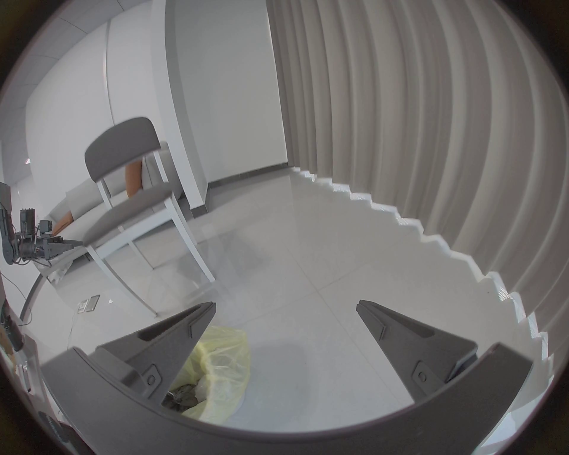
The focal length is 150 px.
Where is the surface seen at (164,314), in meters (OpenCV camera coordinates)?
(-0.535, 0.386, 0.516)

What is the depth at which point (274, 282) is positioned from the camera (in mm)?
624

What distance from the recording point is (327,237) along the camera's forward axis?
2.676 feet

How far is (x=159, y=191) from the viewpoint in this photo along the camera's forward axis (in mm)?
421

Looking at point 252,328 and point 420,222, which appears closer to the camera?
point 252,328

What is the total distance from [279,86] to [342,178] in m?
1.463

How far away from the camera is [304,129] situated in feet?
4.797

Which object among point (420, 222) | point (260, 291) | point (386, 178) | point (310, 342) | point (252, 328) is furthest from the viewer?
point (386, 178)

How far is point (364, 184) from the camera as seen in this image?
1.070 meters

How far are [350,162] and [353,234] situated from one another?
68.6 cm

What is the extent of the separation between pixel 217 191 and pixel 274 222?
1.088 m

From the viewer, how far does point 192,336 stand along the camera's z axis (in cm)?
6.5

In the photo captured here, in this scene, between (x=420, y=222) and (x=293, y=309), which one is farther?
(x=420, y=222)

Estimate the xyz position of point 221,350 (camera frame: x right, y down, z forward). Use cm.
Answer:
(-12.6, 24.4, 24.1)

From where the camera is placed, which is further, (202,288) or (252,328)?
(202,288)

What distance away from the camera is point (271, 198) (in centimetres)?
132.8

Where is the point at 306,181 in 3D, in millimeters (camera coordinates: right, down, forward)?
(235, -488, 1578)

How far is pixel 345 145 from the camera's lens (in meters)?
1.092

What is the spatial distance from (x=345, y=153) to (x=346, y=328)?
1.209 meters

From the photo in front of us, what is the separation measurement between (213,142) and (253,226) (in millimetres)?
1336

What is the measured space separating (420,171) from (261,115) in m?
1.809

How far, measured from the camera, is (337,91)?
0.878 metres

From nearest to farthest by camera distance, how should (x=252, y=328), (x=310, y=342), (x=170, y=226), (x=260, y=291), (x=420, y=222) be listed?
(x=310, y=342)
(x=252, y=328)
(x=260, y=291)
(x=420, y=222)
(x=170, y=226)
